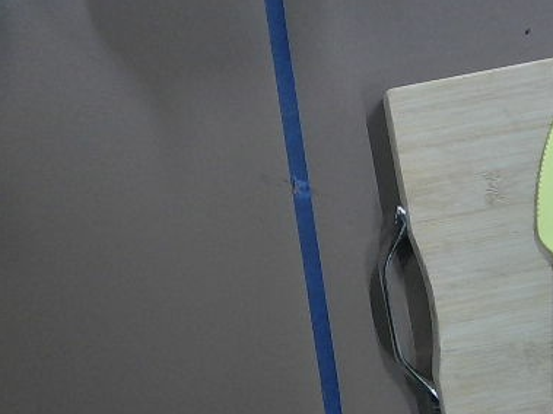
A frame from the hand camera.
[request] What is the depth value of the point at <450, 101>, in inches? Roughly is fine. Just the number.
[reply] 14
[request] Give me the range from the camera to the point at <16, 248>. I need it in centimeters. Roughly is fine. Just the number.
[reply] 39
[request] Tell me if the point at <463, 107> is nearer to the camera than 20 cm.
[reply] No
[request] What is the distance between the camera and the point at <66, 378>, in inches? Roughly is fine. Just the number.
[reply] 15
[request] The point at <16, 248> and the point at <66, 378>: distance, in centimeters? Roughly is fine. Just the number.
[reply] 8
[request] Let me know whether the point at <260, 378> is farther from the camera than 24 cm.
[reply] Yes
